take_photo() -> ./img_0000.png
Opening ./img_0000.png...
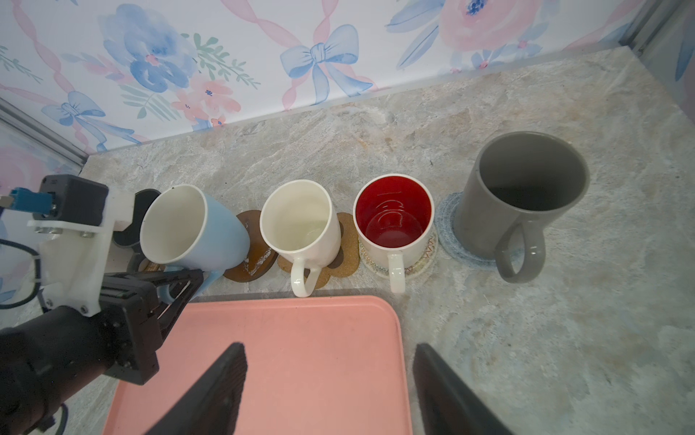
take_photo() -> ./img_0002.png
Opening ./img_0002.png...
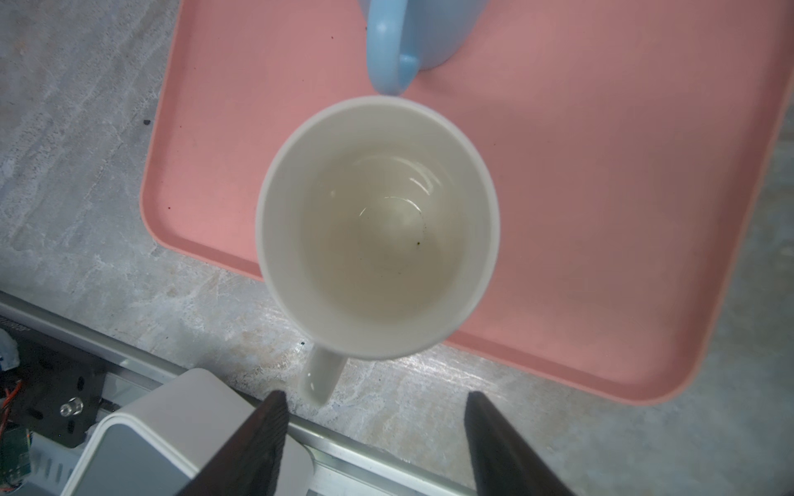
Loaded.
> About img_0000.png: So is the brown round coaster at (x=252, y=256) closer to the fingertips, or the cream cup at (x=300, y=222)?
the cream cup
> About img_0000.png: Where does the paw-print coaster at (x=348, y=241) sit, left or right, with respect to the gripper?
right
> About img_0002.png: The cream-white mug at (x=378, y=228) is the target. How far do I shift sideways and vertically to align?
left 0.002 m, then up 0.013 m
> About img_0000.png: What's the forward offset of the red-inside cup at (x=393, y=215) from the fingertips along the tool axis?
~0.229 m
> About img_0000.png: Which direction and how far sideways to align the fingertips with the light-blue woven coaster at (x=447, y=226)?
right 0.153 m
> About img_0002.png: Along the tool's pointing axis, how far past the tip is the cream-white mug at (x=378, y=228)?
~0.116 m
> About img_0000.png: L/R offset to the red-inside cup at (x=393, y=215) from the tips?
right 0.079 m
